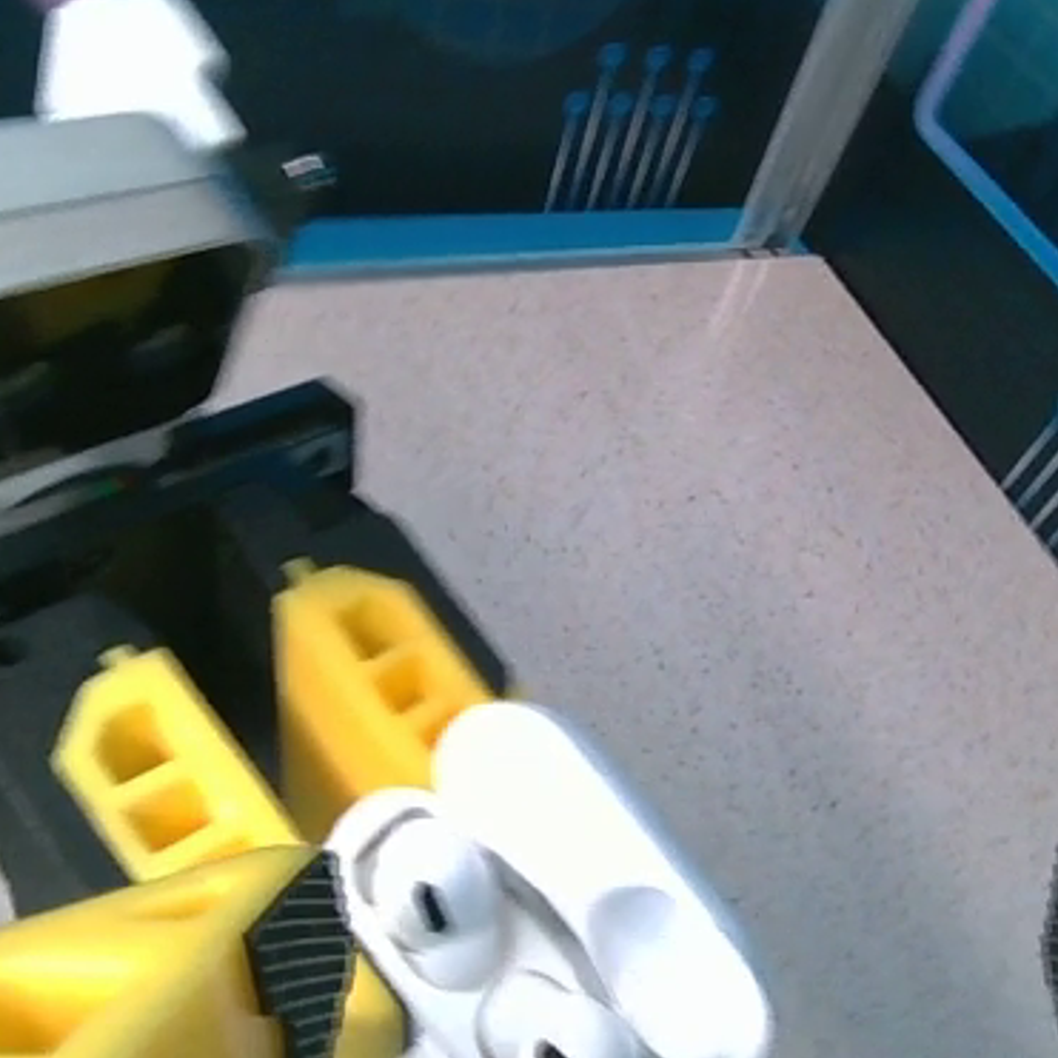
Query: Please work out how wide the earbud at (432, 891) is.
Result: 1.5 centimetres or so.
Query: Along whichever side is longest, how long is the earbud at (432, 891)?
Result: 2.2 centimetres.
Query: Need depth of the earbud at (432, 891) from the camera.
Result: 14.7 centimetres from the camera.
